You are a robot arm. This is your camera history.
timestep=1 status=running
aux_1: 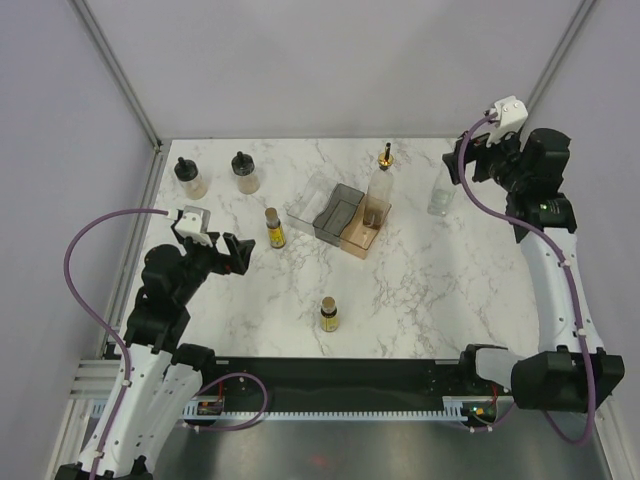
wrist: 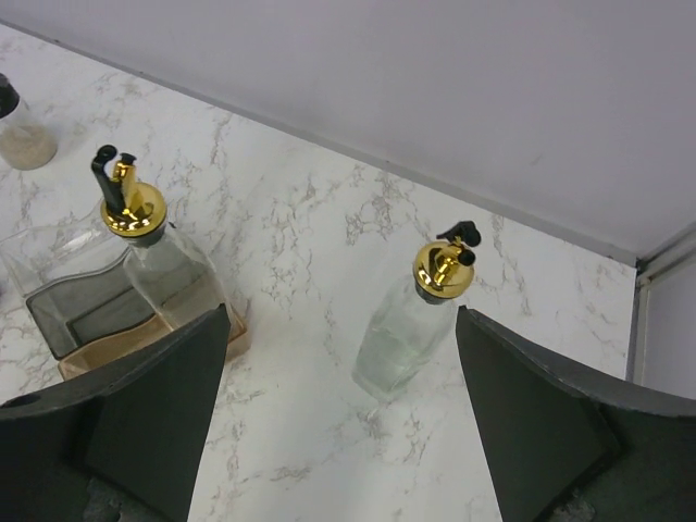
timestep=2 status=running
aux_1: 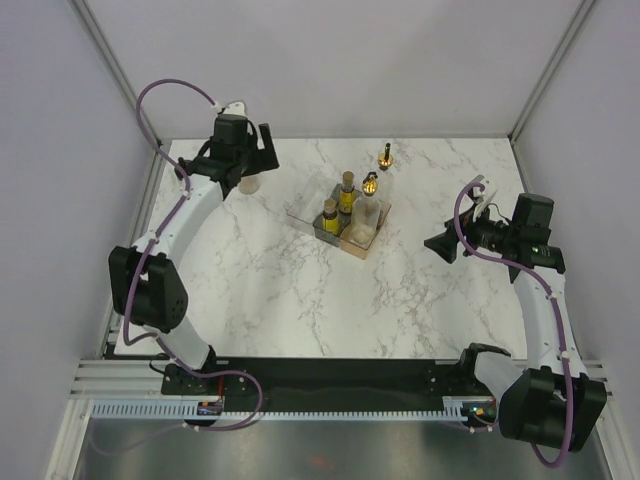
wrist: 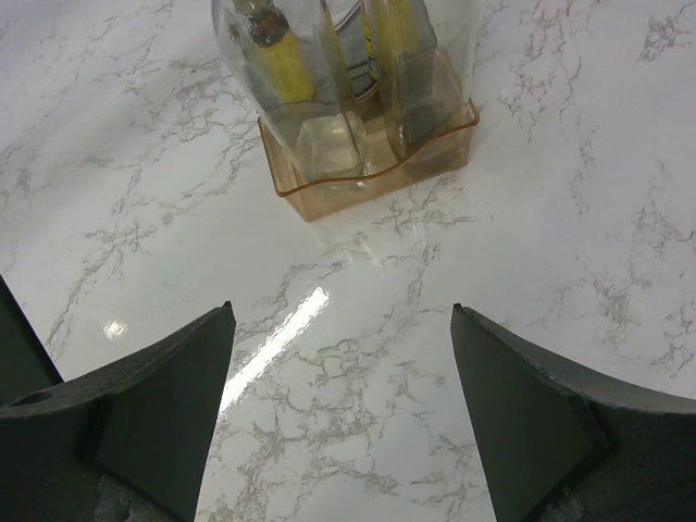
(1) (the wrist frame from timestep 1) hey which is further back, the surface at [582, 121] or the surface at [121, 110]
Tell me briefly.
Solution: Probably the surface at [121, 110].
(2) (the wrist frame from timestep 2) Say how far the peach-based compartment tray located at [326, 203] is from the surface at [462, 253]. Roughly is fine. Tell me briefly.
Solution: Approximately 12cm.
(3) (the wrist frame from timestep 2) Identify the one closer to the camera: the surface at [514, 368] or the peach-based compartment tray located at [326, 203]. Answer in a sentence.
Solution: The surface at [514, 368] is the nearer one.
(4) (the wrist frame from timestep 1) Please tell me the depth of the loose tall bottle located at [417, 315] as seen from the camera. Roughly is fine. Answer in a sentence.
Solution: It's 28cm away.
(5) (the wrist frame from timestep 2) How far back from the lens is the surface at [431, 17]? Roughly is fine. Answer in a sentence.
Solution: The depth is 24cm.
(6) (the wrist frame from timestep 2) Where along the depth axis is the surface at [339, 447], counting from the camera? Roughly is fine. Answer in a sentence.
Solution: The camera is 32cm from the surface at [339, 447].
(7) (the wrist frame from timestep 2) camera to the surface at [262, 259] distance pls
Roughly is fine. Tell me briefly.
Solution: 38cm from the camera.
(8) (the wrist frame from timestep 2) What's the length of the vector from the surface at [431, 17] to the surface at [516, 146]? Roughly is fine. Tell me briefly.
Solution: Roughly 16cm in a straight line.
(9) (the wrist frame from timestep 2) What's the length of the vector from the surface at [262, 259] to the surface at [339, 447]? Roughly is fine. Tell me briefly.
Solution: About 17cm, straight-line.
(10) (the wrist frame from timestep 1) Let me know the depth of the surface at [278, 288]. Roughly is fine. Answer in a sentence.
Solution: I'd estimate 52cm.
